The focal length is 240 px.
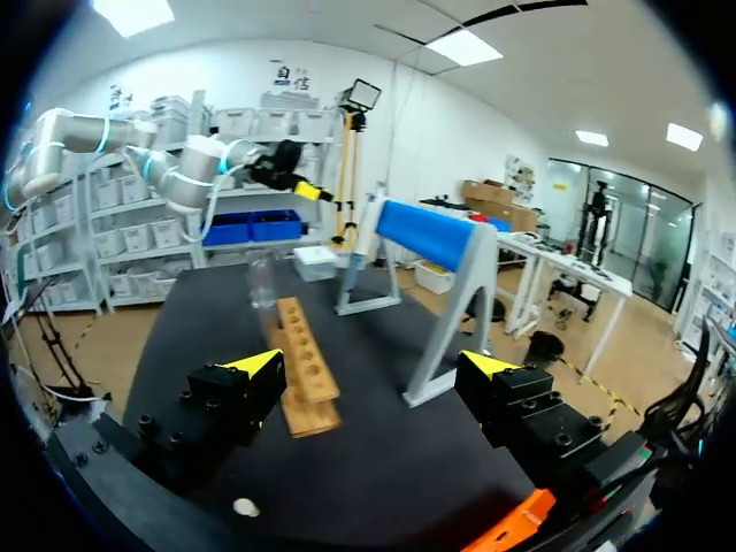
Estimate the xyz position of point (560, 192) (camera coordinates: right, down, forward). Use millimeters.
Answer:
(4377, -1779, 4195)

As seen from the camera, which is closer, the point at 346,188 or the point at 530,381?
the point at 530,381

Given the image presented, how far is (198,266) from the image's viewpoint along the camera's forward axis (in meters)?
1.633

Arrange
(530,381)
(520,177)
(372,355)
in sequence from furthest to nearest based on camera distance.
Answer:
(520,177)
(372,355)
(530,381)

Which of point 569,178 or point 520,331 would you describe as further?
point 569,178

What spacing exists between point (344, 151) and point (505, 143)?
3.354 metres

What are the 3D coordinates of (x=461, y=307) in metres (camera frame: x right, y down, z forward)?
(0.110, 0.048, 0.285)

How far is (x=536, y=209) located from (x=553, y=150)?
1.704 metres

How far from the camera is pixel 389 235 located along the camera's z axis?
42.8cm

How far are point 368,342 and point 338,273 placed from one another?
348 millimetres

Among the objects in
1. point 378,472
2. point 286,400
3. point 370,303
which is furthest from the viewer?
point 370,303

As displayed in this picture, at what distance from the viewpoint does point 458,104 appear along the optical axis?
2.758 m

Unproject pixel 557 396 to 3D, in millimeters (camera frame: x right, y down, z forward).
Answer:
(63, 43, 56)

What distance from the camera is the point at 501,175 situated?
11.843 feet

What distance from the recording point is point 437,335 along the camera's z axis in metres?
0.302

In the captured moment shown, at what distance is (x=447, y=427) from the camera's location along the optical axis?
28.4 cm

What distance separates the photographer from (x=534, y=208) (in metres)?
4.378

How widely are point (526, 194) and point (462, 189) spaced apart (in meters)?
2.060

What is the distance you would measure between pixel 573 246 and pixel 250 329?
5850mm

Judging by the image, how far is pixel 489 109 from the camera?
3.025m

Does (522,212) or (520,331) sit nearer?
(520,331)

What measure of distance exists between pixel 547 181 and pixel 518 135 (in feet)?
5.856

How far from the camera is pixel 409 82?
92.36 inches
